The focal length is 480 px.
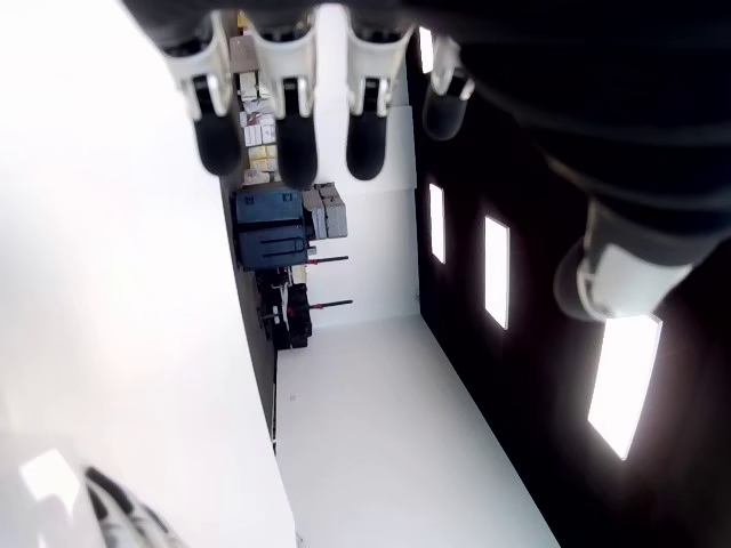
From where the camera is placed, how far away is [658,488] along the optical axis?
7.168 ft

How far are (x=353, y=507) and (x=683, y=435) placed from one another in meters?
2.291

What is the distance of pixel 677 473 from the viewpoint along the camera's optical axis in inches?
81.13

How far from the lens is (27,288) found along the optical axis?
14.0cm

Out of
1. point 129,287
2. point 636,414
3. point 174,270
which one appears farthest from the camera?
point 636,414

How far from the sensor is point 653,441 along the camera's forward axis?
2.268 metres

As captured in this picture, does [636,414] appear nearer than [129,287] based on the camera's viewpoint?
No

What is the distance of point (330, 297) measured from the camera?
5.134 metres

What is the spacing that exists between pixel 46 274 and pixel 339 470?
357.6 centimetres

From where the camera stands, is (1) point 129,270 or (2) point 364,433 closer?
(1) point 129,270

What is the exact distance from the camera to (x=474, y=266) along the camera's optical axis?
4.211 m

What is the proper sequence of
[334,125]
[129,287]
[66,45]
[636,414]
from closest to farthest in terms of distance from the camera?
1. [66,45]
2. [129,287]
3. [636,414]
4. [334,125]

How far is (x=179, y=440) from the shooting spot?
0.971 feet

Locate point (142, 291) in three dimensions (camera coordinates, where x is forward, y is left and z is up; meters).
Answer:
(0.270, 0.134, -0.009)

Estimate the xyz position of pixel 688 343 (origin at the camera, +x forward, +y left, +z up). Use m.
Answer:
(2.081, -1.783, -0.365)

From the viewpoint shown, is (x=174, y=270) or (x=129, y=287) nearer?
(x=129, y=287)

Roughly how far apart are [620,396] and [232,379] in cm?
234.8

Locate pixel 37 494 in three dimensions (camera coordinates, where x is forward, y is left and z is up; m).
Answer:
(0.115, 0.111, -0.075)

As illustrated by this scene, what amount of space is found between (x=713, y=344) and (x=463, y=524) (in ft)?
6.835

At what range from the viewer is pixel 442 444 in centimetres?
365.9

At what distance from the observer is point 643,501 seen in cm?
228.2

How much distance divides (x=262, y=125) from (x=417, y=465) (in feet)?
10.924

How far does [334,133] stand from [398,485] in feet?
10.533
